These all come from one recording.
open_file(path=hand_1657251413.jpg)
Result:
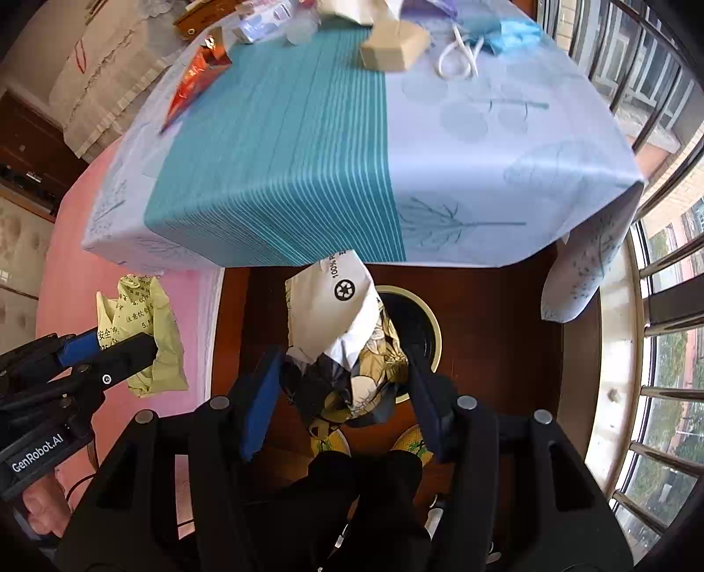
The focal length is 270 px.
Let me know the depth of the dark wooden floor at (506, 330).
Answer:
About 0.655 metres.
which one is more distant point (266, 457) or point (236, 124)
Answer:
Point (266, 457).
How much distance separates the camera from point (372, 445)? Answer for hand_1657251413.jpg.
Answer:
About 0.665 metres.
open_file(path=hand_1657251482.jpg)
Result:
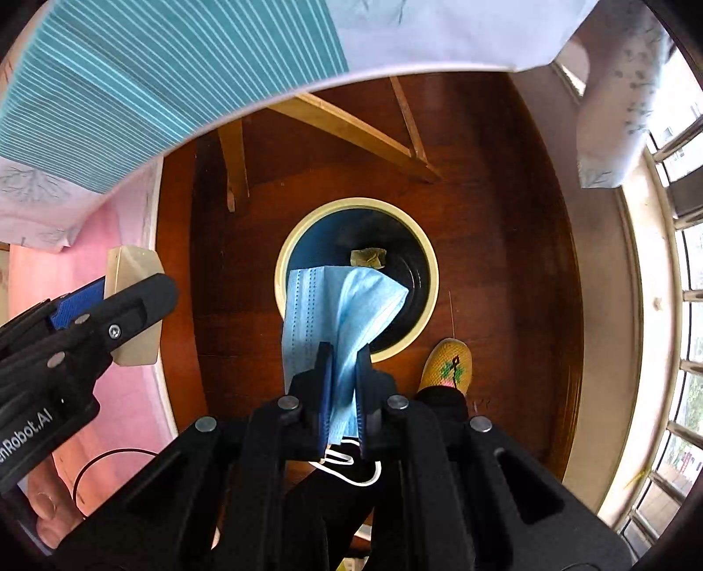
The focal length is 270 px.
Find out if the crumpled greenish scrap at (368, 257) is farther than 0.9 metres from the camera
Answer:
No.
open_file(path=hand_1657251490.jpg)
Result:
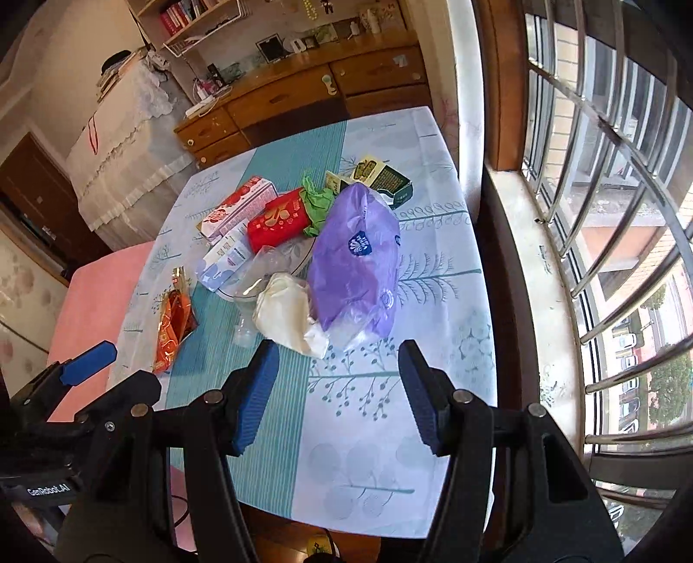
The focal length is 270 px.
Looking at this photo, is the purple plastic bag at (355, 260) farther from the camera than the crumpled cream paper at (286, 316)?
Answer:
No.
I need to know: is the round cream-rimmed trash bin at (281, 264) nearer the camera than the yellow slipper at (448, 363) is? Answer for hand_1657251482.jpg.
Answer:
Yes.
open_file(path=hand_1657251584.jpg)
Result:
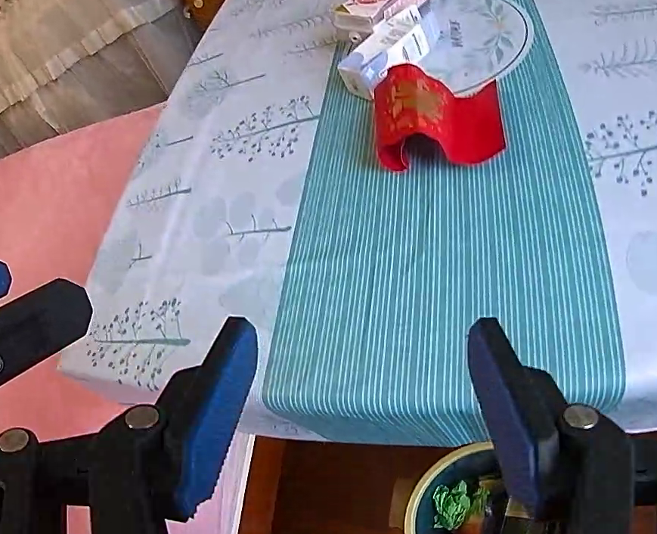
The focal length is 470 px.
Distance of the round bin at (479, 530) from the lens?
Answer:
About 0.662 metres.
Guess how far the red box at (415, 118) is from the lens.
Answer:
About 0.336 metres.
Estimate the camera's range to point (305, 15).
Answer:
About 0.574 metres.
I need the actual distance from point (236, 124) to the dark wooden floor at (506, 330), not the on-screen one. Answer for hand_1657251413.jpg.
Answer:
About 0.767 metres.
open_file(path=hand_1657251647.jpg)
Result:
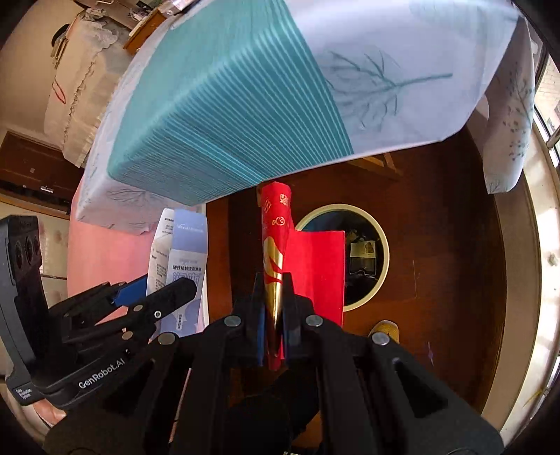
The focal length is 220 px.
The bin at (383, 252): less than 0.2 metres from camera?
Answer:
No.
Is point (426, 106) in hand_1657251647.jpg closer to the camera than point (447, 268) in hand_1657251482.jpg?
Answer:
Yes.
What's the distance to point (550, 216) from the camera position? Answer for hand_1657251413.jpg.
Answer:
About 0.159 metres.
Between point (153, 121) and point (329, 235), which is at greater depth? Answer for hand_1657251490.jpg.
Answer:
Point (153, 121).
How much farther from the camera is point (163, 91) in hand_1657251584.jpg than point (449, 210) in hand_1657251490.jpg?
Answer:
1.197 metres.
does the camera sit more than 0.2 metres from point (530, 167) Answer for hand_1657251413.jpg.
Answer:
No.
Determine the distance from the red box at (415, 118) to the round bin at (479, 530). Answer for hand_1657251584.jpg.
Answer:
About 0.671 metres.
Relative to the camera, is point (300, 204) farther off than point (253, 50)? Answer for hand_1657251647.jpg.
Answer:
Yes.
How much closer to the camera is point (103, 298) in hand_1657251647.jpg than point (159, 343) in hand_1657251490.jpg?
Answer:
0.193 metres.
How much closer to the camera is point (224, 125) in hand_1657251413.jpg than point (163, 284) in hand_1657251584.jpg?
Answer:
0.222 metres.
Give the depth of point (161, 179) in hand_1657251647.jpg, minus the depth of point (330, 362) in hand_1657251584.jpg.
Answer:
-0.084 metres.
